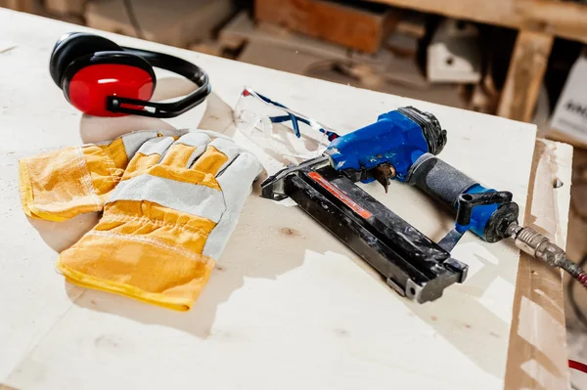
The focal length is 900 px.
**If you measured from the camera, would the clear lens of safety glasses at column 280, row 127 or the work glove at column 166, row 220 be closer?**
Looks like the work glove.

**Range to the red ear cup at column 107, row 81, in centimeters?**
The red ear cup at column 107, row 81 sits about 110.0 centimeters away.

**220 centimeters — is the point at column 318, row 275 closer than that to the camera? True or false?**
True.

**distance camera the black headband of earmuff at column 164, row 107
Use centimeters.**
It's roughly 111.4 centimeters from the lens.

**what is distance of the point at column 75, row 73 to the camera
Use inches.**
42.7 inches, roughly.

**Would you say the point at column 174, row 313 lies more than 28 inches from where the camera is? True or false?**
True.

